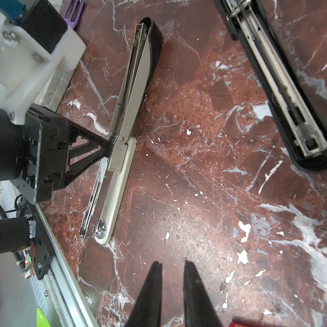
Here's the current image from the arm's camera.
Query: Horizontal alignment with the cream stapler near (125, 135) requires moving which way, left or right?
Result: left
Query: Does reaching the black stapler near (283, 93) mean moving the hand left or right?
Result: right
